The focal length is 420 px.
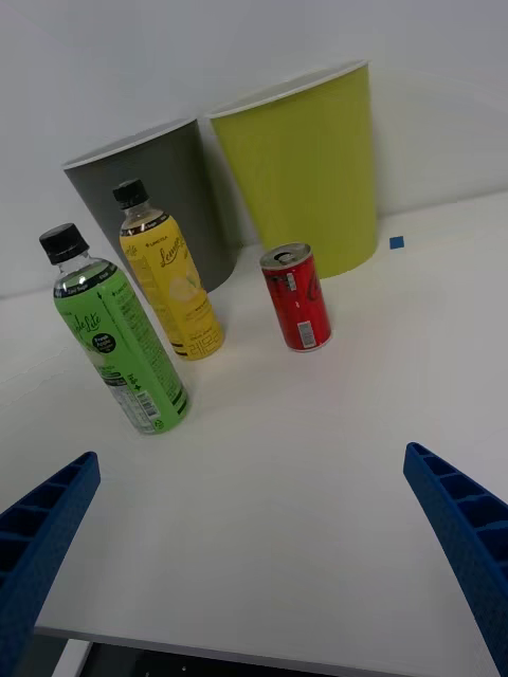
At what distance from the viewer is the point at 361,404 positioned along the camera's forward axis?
0.364m

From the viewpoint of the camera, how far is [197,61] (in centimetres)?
58.8

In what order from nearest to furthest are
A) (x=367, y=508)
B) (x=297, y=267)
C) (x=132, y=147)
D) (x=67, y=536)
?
(x=67, y=536)
(x=367, y=508)
(x=297, y=267)
(x=132, y=147)

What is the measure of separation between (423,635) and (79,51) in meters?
0.780

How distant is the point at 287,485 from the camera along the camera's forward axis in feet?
1.049

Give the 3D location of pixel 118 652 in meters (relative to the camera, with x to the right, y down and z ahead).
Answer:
(-0.091, 0.212, 0.279)

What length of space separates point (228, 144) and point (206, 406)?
31.0cm

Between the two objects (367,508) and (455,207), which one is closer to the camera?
(367,508)

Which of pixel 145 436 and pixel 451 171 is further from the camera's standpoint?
pixel 451 171

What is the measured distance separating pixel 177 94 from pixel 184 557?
2.039 ft

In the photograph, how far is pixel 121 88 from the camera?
2.057 ft

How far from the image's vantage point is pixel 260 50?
1.860ft

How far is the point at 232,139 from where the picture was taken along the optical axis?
0.479 meters

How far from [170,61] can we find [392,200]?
15.38 inches

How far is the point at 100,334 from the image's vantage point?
1.123 feet

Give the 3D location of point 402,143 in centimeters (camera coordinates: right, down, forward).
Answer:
(22.1, -29.0, 60.7)

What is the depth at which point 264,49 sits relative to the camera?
565 mm

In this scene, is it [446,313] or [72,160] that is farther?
[72,160]

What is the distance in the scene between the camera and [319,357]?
1.422 feet

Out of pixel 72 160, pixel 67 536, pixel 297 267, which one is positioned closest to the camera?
pixel 67 536

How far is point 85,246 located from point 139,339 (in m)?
0.087

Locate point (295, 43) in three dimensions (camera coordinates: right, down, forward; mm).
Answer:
(58, -400, 555)

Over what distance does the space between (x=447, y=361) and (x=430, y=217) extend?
1.095 feet
